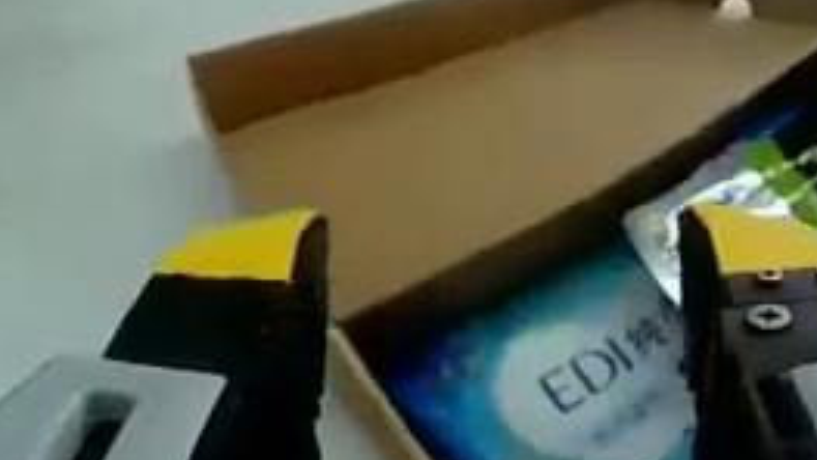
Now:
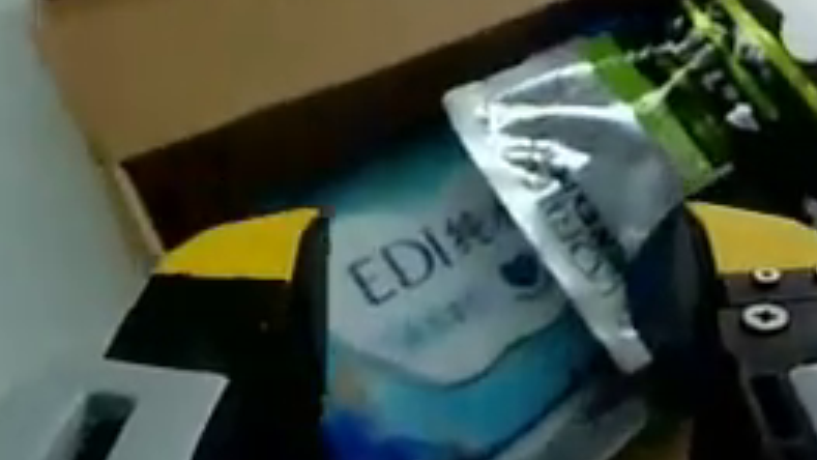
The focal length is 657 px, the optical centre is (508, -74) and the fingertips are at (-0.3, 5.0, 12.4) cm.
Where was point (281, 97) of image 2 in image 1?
[478, 236]
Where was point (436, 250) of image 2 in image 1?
[618, 356]
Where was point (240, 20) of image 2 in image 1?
[422, 154]
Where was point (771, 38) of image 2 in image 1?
out of view
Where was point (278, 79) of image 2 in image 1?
[470, 215]
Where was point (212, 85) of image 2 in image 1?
[412, 227]
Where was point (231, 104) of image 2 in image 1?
[434, 247]
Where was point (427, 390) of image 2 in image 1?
out of view
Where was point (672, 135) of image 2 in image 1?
out of view
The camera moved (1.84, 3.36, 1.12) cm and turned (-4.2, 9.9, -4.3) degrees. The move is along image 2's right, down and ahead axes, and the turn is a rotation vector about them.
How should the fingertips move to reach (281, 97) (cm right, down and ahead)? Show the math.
Match in image 1: (478, 236)
Lens distortion: too large to triangulate
Depth by eye ~ 18.1 cm
Right of the camera ~ -6.7 cm
Down from the camera ~ 5.1 cm
From the fingertips = (right, down, depth) - fingertips = (-6.7, 5.1, 18.1) - (-0.3, 5.0, 12.4) = (-6.4, 0.1, 5.7) cm
Is that point where the fingertips would close? no
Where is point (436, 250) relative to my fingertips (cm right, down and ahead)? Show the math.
Match in image 1: (618, 356)
Lens distortion: too large to triangulate
Depth by eye ~ 21.2 cm
Right of the camera ~ -2.6 cm
Down from the camera ~ 11.5 cm
From the fingertips = (right, down, depth) - fingertips = (-2.6, 11.5, 21.2) - (-0.3, 5.0, 12.4) = (-2.3, 6.5, 8.8) cm
Is that point where the fingertips would close? no
